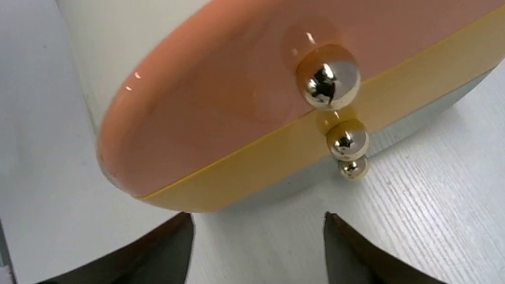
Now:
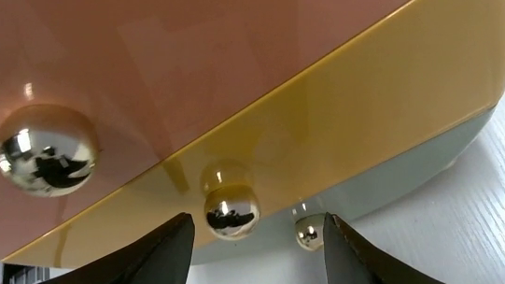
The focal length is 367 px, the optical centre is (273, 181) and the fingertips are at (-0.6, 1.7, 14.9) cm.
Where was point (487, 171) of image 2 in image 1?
[454, 124]
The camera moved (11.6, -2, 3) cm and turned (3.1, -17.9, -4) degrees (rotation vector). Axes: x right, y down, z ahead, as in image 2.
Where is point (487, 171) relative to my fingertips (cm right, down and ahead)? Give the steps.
In image 1: (454, 124)
Lens distortion: small
Corrected for the turn = (454, 124) rotated by (-3.1, 17.9, 4) degrees = (631, 153)
Parallax in x = 631 − 487 = 144 px
Pixels from centre = 631 − 273 = 358 px
Depth = (focal length × move right − pixels from centre × move ahead) / parallax = (367 × 11.6 − 358 × 3) / 144 = (4257.2 − 1074) / 144 = 3183.2 / 144 = 22.1 cm
Right of the camera ≈ 13.0 cm
Down from the camera ≈ -0.6 cm
From the fingertips = (right, down, depth) − fingertips = (13.0, -0.6, 22.1) − (-0.6, 1.7, 14.9) = (13.6, -2.3, 7.2) cm
Between the fingers? no
